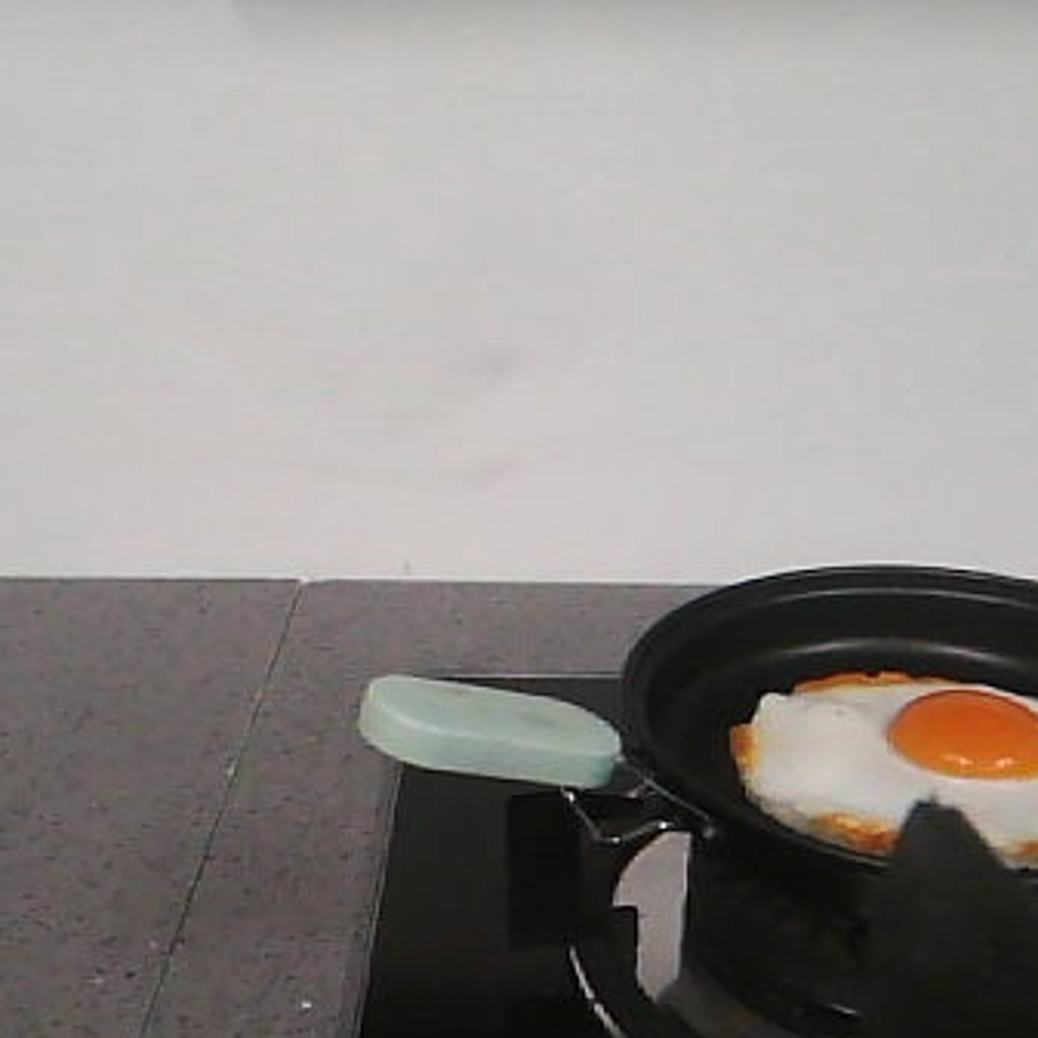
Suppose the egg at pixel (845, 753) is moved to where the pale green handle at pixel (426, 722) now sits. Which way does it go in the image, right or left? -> left
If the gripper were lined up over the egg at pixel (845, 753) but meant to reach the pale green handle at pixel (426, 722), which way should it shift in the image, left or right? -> left
